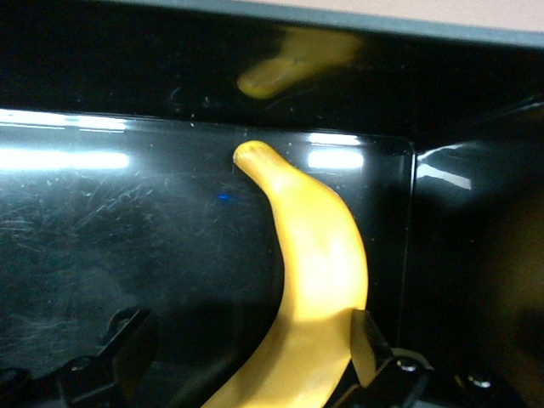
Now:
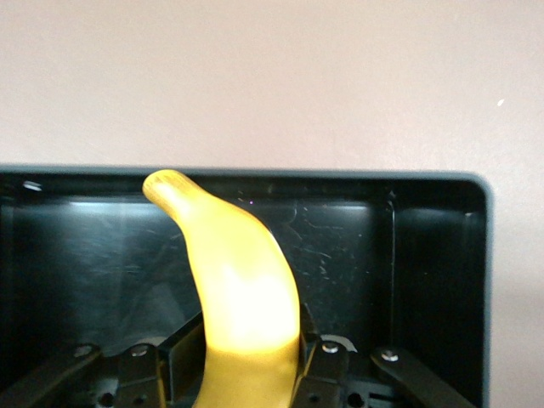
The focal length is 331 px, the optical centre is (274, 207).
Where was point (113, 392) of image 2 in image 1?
on the gripper
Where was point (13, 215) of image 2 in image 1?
out of view
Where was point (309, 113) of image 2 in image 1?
out of view
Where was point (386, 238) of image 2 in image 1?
[399, 193]
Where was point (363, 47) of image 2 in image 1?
out of view
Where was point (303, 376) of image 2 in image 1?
on the gripper
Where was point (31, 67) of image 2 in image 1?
out of view
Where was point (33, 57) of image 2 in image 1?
out of view
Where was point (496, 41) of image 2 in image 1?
out of view
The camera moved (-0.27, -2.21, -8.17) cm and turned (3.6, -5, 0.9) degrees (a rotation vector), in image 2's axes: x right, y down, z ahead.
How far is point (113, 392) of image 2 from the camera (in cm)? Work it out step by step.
In image 1: it moves with the camera, so can't triangulate
Depth ≈ 10.4 cm
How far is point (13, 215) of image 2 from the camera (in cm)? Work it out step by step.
In image 1: out of view, so can't triangulate
Depth ≈ 25.0 cm
